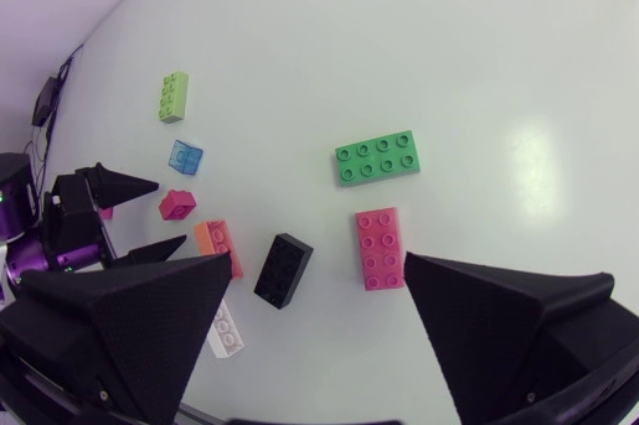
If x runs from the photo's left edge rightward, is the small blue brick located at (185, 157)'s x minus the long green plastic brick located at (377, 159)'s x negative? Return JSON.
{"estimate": "yes"}
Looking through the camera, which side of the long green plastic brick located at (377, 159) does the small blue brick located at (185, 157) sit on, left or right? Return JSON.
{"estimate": "left"}
